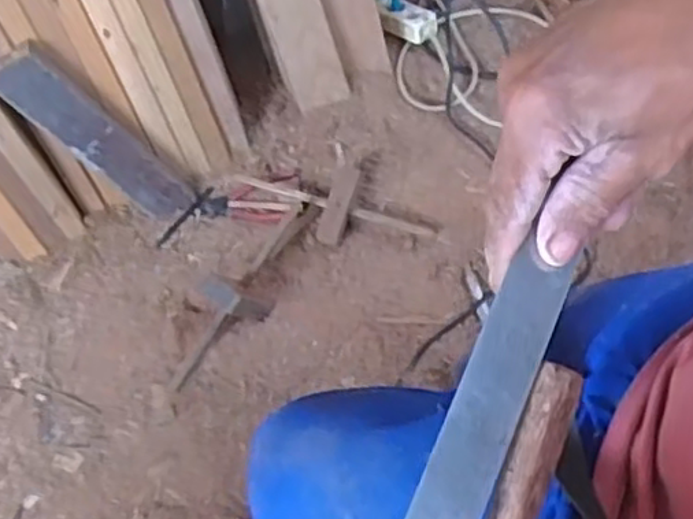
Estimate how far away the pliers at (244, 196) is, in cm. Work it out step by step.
Edges: (199, 199), (303, 204)
Actual size parallel to the image plane ≈ 17.9 cm
Size in pixels = √((303 − 199)² + (204 − 199)²) = 104 px
Focal length ≈ 840 px
Depth = focal length × actual size ÷ size in pixels = 840 × 17.9 ÷ 104 = 144.6 cm
